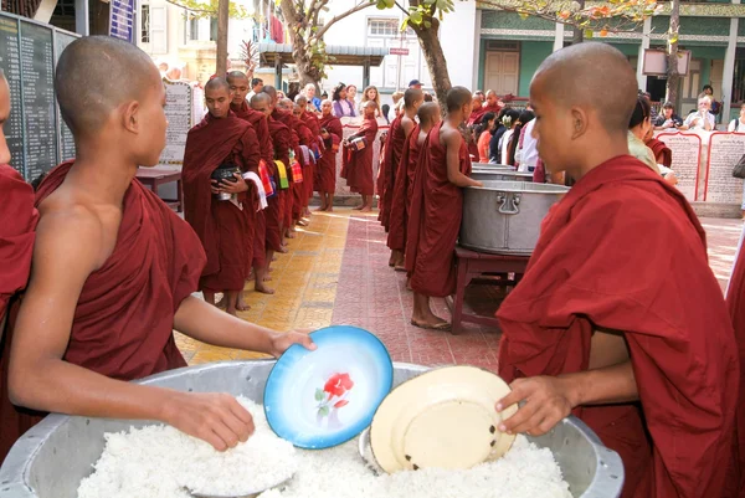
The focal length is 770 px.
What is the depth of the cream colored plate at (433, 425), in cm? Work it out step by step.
Edges: (369, 435), (514, 435)
Physical span ≈ 29.1 cm
Apparent span = 514 − 369 = 145 px
Depth = focal length × physical span ÷ apparent span = 770 × 29.1 ÷ 145 = 154.5 cm
